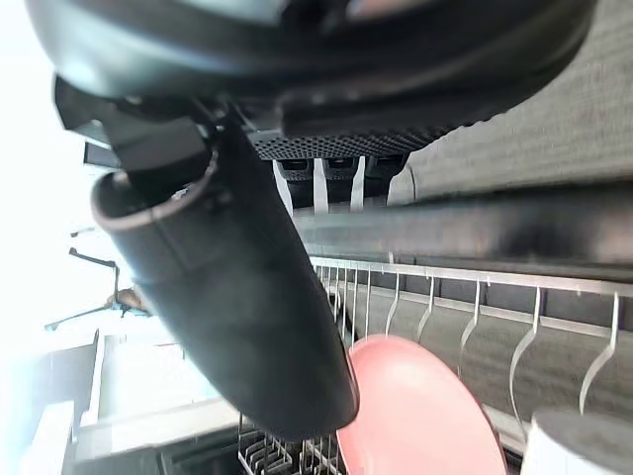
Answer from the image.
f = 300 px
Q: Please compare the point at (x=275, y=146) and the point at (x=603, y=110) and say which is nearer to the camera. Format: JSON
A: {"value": "point at (x=275, y=146)"}
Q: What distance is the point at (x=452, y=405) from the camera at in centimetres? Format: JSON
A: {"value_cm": 24.5}
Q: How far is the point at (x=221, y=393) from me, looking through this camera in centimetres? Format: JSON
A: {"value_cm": 6.0}
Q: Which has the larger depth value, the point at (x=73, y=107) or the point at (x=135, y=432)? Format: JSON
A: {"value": "point at (x=135, y=432)"}
